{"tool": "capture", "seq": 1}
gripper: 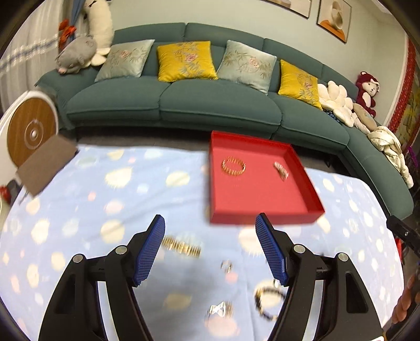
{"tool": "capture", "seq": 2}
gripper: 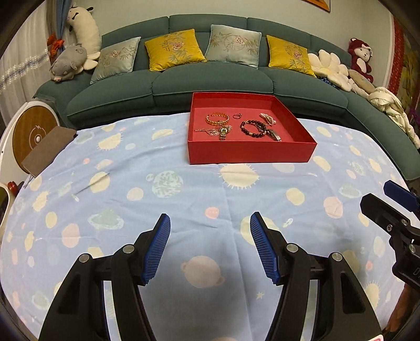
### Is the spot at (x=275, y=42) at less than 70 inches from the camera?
Yep

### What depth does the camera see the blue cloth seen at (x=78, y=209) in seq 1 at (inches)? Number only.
9.4

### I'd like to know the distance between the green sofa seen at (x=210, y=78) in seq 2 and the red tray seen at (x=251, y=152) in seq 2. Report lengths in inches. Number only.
28.3

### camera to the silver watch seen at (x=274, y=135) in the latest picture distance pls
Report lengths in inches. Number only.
12.9

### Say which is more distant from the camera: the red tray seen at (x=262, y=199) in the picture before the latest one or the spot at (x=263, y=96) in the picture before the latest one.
spot at (x=263, y=96) in the picture before the latest one

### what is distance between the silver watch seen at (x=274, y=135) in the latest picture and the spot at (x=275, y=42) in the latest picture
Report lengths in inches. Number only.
49.1

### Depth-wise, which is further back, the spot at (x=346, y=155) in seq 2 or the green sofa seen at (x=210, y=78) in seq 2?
green sofa seen at (x=210, y=78) in seq 2

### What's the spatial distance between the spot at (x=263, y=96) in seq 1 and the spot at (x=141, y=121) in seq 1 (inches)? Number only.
31.0

